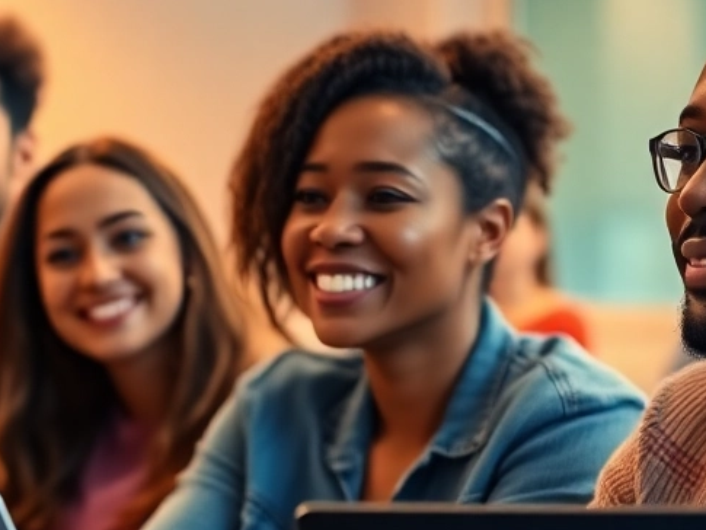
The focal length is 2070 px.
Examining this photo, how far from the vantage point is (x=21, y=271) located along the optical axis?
2.97 meters

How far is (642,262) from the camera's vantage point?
7807 millimetres

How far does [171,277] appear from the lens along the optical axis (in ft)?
9.49

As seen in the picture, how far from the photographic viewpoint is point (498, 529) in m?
1.27

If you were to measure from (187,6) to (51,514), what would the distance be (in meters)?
5.02

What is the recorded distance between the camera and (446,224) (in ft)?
7.84

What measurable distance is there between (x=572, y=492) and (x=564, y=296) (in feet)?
18.6

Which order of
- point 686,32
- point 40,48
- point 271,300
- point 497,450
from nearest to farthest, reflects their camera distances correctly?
point 497,450
point 271,300
point 40,48
point 686,32

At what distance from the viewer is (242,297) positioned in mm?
2951

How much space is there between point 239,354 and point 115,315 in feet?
0.63

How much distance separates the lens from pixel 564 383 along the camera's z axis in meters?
2.28

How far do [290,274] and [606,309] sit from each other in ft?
18.0

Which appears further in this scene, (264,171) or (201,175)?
(201,175)

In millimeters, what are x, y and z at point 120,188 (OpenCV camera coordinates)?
(-327, -107, 2898)

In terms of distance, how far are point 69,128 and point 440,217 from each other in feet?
16.8

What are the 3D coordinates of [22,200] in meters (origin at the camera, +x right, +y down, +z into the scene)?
(-0.48, -0.09, 2.97)

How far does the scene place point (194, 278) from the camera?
9.61 ft

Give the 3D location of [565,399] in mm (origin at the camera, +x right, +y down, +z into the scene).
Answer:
(231, 146, 2263)

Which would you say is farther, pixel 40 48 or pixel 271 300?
pixel 40 48

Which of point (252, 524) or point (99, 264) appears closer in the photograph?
point (252, 524)

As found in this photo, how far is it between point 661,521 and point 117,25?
21.2 ft

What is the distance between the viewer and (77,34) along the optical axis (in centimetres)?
743

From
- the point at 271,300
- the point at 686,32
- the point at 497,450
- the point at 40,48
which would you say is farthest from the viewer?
the point at 686,32
